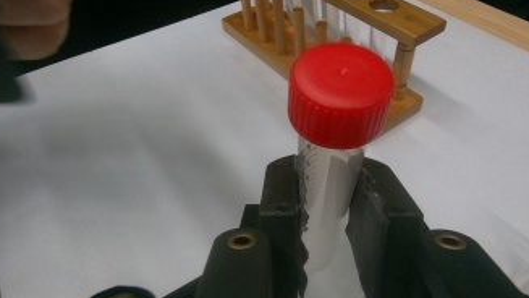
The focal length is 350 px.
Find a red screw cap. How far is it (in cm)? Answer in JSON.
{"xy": [342, 76], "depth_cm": 5.5}
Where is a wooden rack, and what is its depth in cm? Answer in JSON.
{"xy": [266, 29], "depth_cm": 36.4}
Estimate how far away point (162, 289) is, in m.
0.221
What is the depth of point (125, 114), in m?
0.330
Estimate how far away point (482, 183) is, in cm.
26.3
